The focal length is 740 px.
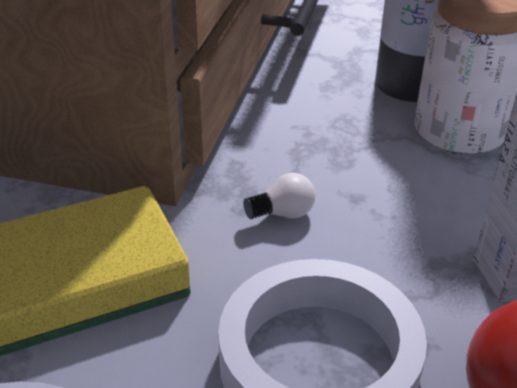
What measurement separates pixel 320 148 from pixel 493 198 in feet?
0.500

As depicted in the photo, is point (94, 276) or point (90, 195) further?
point (90, 195)

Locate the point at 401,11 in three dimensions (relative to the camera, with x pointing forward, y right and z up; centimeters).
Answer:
(54.0, 10.4, 13.2)

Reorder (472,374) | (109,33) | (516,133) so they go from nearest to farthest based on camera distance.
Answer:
1. (472,374)
2. (516,133)
3. (109,33)

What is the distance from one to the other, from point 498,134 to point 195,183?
21.0 centimetres

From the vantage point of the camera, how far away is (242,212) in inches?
18.60

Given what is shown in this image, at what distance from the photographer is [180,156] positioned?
18.44 inches

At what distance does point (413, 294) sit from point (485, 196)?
108mm

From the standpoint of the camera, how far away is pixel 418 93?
1.880 feet

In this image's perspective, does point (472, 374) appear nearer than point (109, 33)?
Yes

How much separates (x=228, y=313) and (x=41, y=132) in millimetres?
181

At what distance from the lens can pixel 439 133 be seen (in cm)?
51.5

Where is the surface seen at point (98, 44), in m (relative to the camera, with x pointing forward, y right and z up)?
(0.415, -0.089, 0.083)

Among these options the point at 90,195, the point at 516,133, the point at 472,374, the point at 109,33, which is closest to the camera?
the point at 472,374

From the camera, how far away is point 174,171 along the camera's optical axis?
1.511 feet

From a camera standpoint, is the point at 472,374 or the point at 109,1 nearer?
the point at 472,374

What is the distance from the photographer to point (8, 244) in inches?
15.99

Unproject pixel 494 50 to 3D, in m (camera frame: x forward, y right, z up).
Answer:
(0.466, 0.148, 0.090)

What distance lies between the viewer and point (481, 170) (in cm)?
51.0

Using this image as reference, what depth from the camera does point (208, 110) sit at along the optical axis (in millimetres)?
470

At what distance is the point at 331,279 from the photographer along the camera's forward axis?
15.56 inches

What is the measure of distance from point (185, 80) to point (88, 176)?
9.4 centimetres

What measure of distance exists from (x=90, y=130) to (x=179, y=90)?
0.197 ft
